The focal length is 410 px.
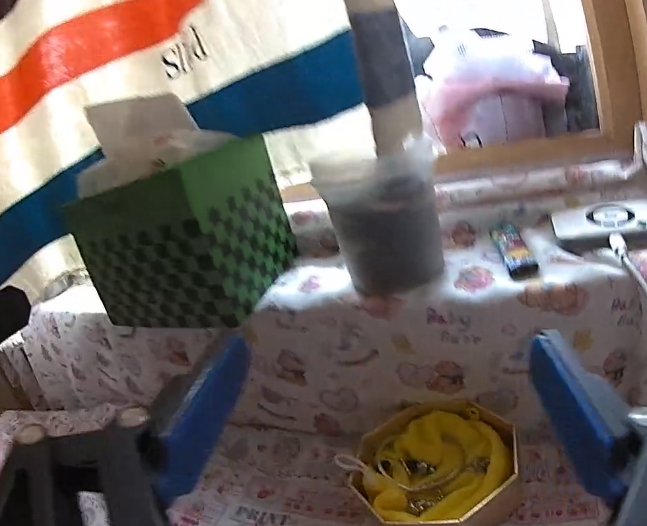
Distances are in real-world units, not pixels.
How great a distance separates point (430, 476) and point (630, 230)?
0.772ft

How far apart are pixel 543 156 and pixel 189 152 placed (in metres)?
0.319

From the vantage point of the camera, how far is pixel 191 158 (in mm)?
277

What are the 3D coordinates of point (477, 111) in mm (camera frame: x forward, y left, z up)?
(383, -160, 159)

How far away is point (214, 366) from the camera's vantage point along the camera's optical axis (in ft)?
0.320

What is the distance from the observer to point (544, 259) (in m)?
0.258

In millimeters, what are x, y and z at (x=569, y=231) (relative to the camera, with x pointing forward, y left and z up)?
(262, -183, 21)

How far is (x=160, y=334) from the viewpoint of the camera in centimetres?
38.8

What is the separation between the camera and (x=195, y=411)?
83mm

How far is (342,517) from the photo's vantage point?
0.895 feet

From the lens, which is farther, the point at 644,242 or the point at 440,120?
the point at 440,120

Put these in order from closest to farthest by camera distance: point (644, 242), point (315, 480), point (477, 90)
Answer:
point (644, 242)
point (315, 480)
point (477, 90)

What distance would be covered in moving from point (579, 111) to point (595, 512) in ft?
1.274

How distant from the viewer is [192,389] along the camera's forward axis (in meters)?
0.088

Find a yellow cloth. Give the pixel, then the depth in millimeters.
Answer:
(446, 459), 278 millimeters

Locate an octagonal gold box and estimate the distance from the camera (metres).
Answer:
(439, 525), 0.205 metres

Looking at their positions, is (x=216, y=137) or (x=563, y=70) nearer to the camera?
(x=216, y=137)

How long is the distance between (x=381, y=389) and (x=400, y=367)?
30 mm

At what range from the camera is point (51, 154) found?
13.73 inches
